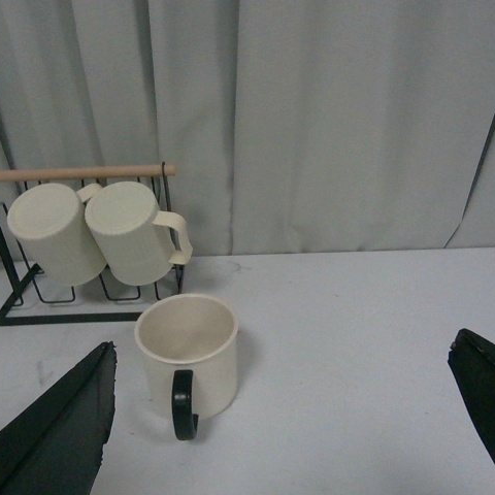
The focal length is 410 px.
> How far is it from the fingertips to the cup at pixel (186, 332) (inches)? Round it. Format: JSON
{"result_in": 14}
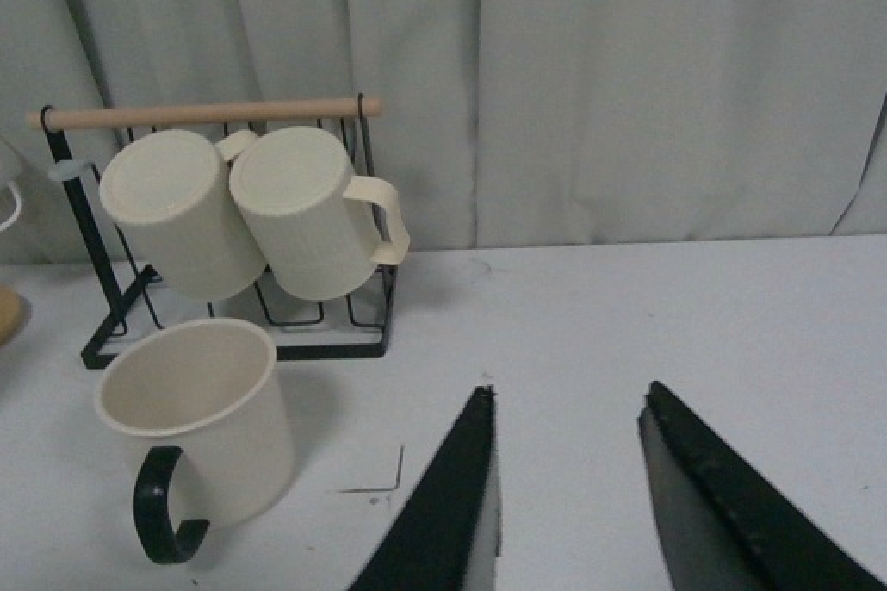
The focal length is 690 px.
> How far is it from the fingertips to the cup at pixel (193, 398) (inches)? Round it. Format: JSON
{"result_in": 15}
